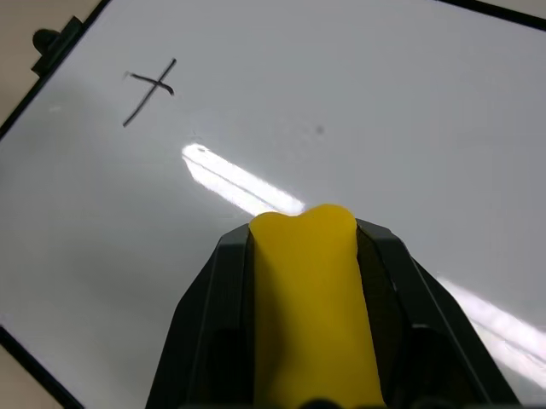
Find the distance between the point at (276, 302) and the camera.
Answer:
Depth: 0.084 m.
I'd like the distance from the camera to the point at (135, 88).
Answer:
The depth is 0.151 m.
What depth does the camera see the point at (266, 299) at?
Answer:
0.085 m from the camera.
